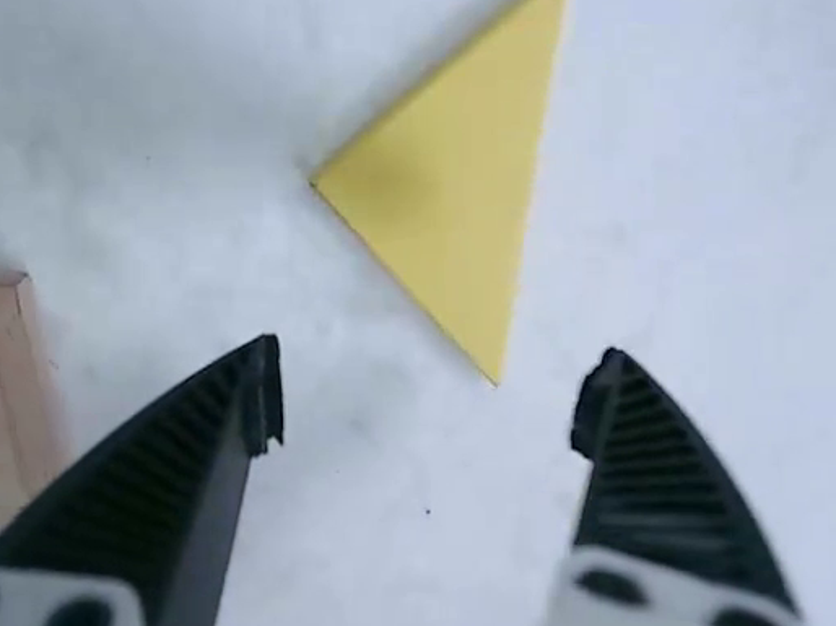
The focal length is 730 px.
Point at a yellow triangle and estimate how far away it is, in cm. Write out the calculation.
Pixel: (433, 184)
Opposite edges: (351, 143), (534, 173)
Apparent span = sqrt((534 - 351)^2 + (173 - 143)^2) = 185 px
Actual span: about 4.2 cm
Distance from the camera = focal length * actual span / apparent span = 730 * 4.2 / 185 = 16.6 cm
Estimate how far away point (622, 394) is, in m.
0.110
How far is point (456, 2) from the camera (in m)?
0.155
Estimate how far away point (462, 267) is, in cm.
17.5
